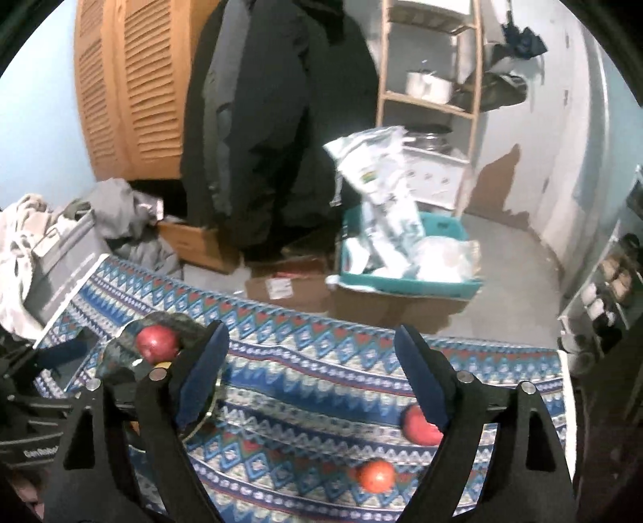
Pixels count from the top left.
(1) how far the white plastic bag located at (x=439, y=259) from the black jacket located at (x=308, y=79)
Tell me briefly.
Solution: approx 51.8 cm
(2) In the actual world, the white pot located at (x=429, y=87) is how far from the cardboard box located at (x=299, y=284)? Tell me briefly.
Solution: Looks like 73.4 cm.
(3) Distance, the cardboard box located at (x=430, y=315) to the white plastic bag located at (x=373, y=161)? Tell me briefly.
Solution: The distance is about 40.1 cm.
